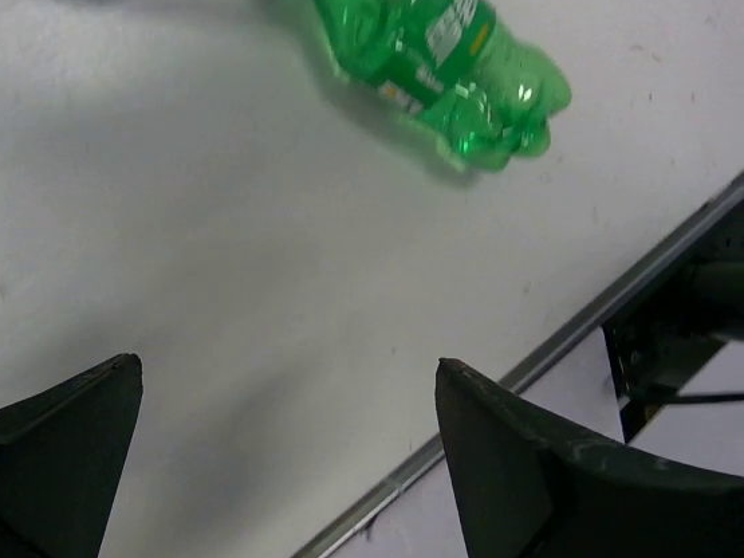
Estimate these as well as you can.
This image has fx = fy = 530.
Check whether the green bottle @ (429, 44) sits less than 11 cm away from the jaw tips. no
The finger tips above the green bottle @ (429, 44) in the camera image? no
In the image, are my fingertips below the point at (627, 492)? no
